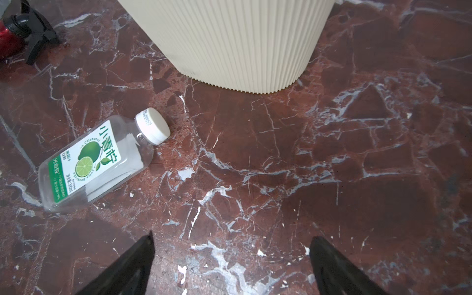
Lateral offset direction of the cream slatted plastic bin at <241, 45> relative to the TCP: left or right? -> Right.
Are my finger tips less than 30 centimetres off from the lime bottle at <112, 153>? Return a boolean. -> True
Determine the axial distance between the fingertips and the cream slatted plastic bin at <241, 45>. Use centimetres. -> About 9.4 centimetres.
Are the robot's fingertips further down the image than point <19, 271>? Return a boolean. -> False.
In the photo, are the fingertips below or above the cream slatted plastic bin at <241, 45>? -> Below.
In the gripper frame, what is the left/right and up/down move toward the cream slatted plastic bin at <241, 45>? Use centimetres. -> Right: 1.2 centimetres and up: 9.7 centimetres.
